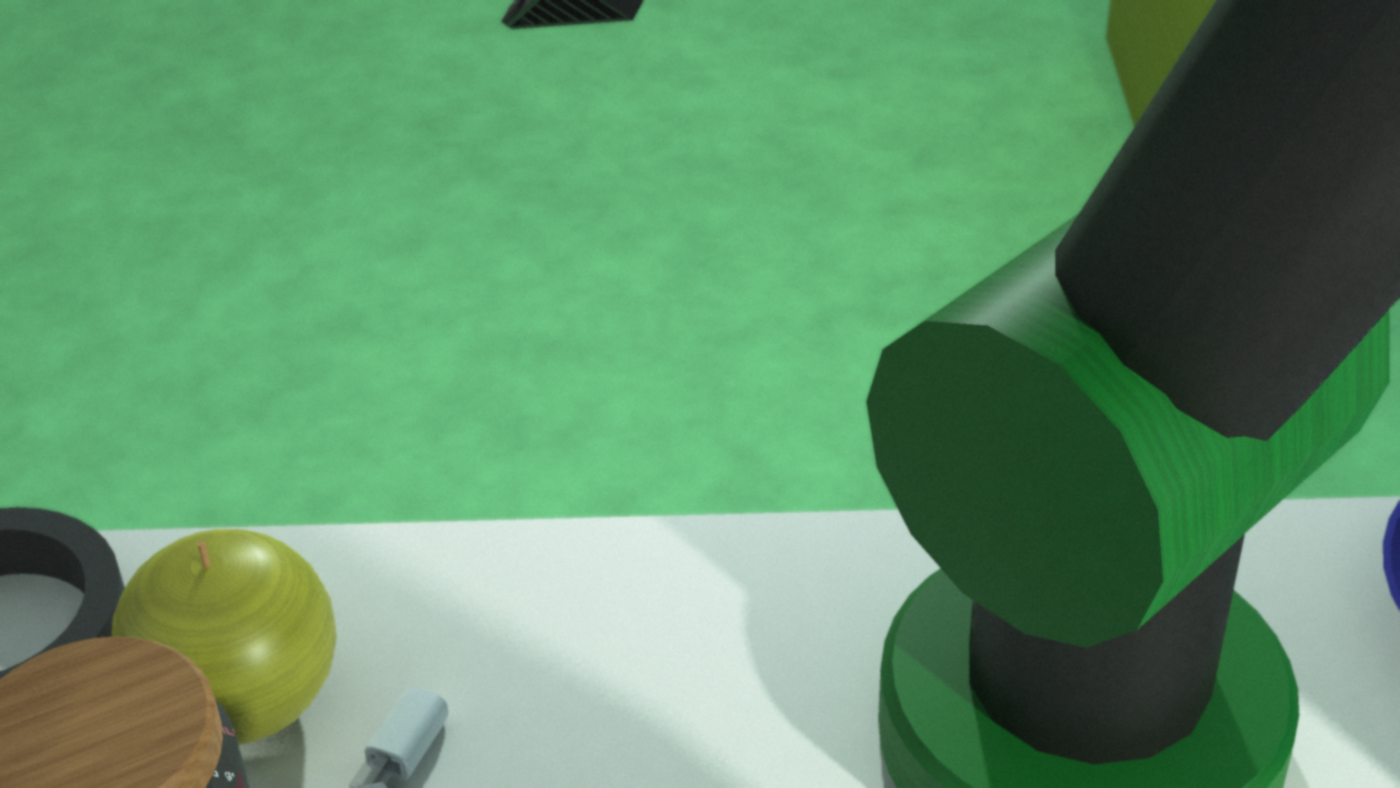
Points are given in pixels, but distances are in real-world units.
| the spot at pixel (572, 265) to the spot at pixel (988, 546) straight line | 1782 mm |
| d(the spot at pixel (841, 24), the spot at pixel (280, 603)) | 2172 mm |
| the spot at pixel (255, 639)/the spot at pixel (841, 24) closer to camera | the spot at pixel (255, 639) |
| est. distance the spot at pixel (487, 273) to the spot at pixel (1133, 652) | 1777 mm |
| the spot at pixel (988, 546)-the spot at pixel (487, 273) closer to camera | the spot at pixel (988, 546) |
